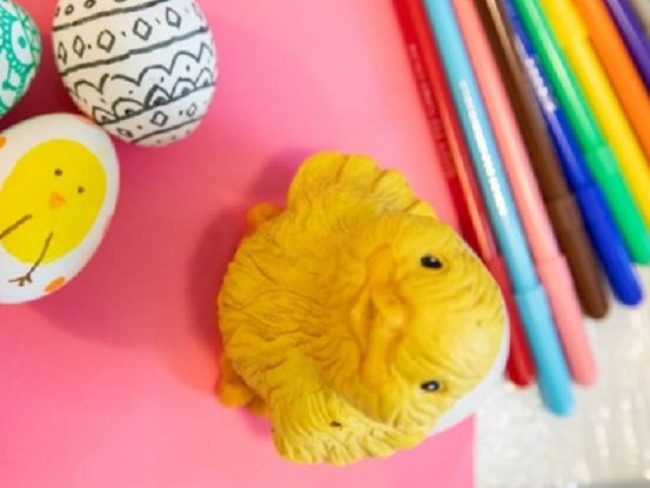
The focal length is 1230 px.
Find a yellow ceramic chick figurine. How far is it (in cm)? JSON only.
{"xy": [354, 315], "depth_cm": 28.2}
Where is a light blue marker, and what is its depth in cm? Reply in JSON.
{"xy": [498, 200], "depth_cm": 36.9}
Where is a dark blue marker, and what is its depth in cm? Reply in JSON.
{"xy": [575, 169], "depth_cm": 37.4}
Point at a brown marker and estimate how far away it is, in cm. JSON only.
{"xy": [529, 113], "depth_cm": 37.2}
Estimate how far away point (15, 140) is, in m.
0.315
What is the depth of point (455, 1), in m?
0.378
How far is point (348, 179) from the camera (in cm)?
33.7
